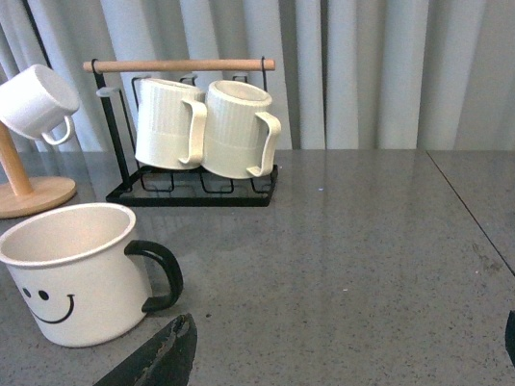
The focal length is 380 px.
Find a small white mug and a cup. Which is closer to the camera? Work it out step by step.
Small white mug: pixel (171, 108), depth ≈ 45.5 cm
Cup: pixel (73, 259), depth ≈ 26.0 cm
Compare the depths: 26.0 < 45.5
Closer: cup
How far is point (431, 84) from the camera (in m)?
0.703
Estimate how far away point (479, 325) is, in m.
0.323
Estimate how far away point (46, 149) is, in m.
0.766
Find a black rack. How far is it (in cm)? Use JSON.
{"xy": [152, 187], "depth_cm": 59.0}
